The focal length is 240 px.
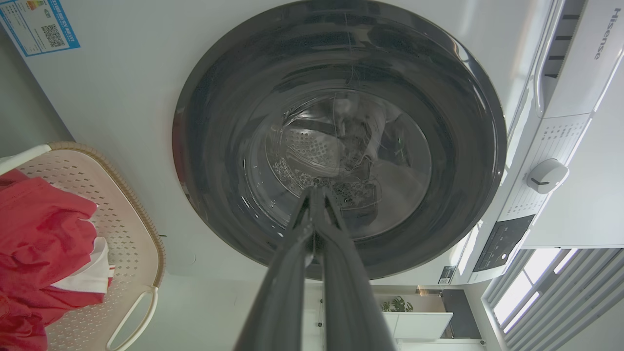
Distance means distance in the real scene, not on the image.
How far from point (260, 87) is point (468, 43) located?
0.25m

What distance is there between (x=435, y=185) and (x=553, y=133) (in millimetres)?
179

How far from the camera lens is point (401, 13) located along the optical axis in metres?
0.24

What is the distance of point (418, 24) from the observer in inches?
9.65

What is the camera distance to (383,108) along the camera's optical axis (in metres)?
0.32

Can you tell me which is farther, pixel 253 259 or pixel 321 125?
pixel 253 259

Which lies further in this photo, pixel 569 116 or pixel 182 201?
pixel 182 201

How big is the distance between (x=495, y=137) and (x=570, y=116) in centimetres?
13.7

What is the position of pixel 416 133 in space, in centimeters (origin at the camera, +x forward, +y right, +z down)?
(33.0, 14.5, -7.4)

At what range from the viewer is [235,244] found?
1.529 feet

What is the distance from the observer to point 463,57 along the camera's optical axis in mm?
258

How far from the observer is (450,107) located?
0.29 metres

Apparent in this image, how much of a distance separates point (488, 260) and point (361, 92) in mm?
452

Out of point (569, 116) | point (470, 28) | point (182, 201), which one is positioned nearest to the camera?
point (470, 28)

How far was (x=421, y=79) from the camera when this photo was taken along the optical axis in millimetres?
274

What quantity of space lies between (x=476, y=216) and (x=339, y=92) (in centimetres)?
27.5

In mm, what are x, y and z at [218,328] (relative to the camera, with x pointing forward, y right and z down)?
(980, -392, 596)

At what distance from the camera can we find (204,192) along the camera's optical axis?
0.39m

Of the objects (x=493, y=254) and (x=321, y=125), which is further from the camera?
(x=493, y=254)

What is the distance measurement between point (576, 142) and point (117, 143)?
719 millimetres

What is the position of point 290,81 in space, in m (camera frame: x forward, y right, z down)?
(0.305, -0.028, -0.135)

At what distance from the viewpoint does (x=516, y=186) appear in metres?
0.38

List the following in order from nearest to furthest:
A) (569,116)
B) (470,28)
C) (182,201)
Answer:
(470,28) → (569,116) → (182,201)
